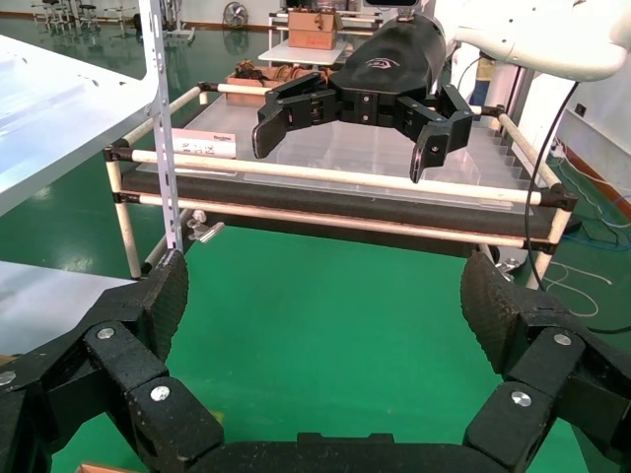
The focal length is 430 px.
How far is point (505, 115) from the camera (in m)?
1.40
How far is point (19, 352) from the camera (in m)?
0.70
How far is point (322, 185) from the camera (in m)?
1.06
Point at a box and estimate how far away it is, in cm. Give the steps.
Pixel: (315, 27)
Opposite edges: (288, 29), (338, 31)
Apparent size = sqrt((338 - 288)^2 + (31 - 29)^2) = 50 px
True size: about 34.7 cm
Depth = focal length * true size / apparent size = 430 * 34.7 / 50 = 298.4 cm
